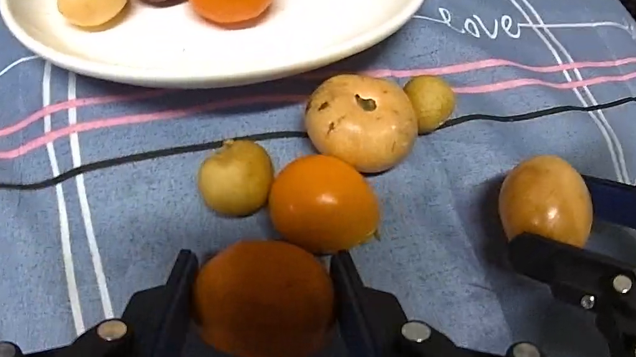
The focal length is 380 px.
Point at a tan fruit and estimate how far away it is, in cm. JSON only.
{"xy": [546, 202], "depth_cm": 10.9}
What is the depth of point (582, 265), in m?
0.09
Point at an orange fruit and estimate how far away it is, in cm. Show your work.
Pixel: (323, 202)
Opposite edges: (269, 217), (373, 190)
Span in the image = sqrt((373 - 269)**2 + (217 - 190)**2) = 107 px
Real span ~ 3.7 cm
Depth = focal length * real span / span in the image = 380 * 3.7 / 107 = 13.1 cm
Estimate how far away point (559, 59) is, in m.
0.20
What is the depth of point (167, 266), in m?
0.14
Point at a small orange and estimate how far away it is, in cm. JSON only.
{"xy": [263, 308], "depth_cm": 9.4}
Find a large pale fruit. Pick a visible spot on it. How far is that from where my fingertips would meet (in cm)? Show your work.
Where the fingertips would meet: at (261, 260), depth ~ 13.1 cm
Large pale fruit: at (361, 124), depth ~ 14.0 cm
Ahead = object depth - fingertip depth = 14.0 - 13.1 = 0.9 cm
Right of the fingertips ~ 3.7 cm
Down from the fingertips ~ -4.8 cm
Distance = sqrt(ahead**2 + right**2 + down**2) = sqrt(0.9**2 + 3.7**2 + (-4.8)**2) = 6.1 cm
